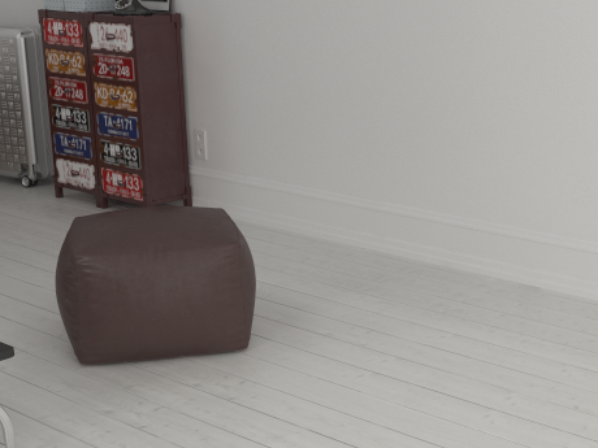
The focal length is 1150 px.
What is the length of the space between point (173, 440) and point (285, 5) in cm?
245

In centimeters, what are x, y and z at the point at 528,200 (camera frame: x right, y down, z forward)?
(86, -9, 429)

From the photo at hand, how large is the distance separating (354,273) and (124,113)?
1557mm

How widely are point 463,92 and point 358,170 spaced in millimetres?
673

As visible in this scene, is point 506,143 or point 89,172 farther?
point 89,172

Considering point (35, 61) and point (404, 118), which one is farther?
point (35, 61)

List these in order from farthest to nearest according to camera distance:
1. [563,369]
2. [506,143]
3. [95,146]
[95,146] → [506,143] → [563,369]

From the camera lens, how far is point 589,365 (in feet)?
11.5

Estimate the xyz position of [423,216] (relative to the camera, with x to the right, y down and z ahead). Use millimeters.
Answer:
(504, -32, 4664)

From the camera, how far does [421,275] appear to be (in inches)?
177

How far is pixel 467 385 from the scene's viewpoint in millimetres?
3389

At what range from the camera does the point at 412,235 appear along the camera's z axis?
473 centimetres

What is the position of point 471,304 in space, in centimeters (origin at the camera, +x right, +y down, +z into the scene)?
(62, 29, 413)

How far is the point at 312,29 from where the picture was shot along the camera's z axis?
492 cm

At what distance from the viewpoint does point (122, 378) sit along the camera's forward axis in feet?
11.7

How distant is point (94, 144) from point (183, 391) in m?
2.53

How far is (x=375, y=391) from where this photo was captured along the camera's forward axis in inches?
133

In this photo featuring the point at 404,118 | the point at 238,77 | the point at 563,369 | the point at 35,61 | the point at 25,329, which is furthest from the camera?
the point at 35,61

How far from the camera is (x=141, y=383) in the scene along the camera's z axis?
3506mm

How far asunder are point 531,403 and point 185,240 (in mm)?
1183

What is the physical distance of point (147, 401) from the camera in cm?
337

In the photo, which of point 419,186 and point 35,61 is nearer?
point 419,186

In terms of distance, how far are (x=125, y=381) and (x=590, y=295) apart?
171cm
